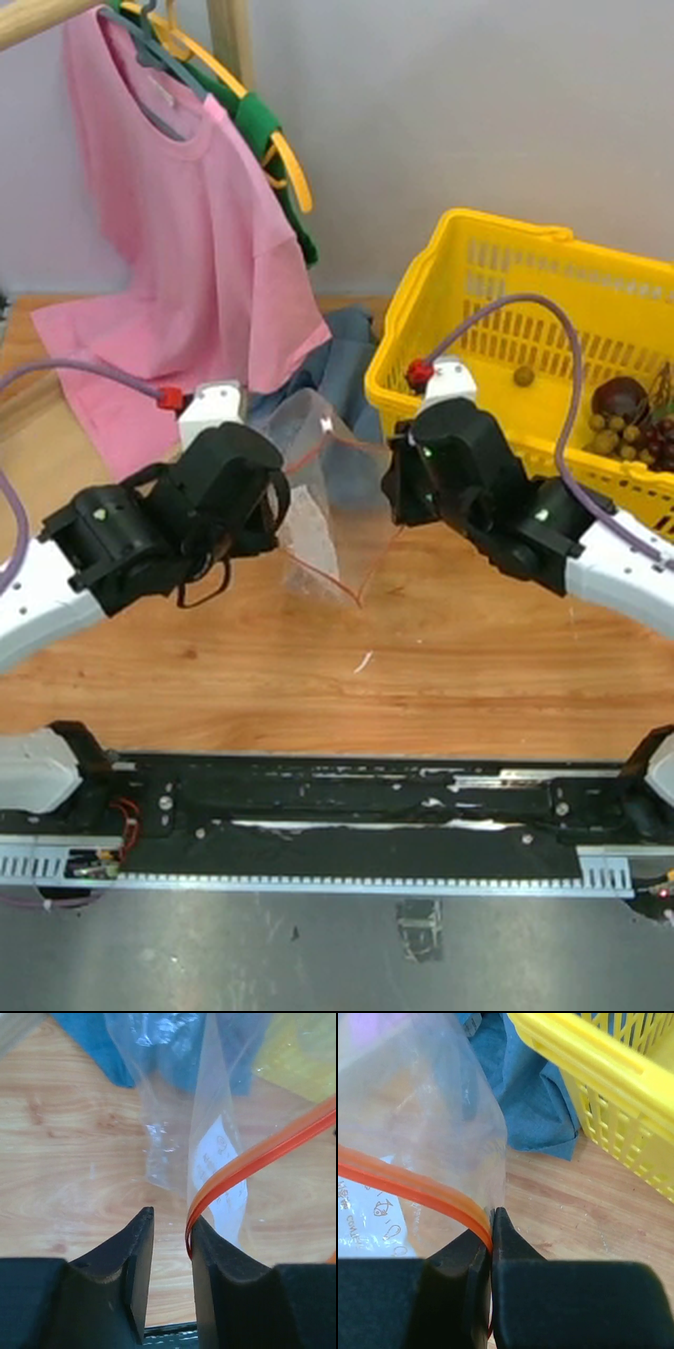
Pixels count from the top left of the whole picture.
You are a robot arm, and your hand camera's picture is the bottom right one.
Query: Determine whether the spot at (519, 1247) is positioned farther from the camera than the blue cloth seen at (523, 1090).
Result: no
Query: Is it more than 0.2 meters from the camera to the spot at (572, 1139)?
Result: yes
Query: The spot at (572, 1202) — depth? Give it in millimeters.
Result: 325 millimeters
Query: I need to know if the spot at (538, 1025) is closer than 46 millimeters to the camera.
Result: no
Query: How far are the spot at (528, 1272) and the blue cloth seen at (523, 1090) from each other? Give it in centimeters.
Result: 29.1 centimeters
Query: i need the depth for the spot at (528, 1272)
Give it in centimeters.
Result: 3.3 centimeters
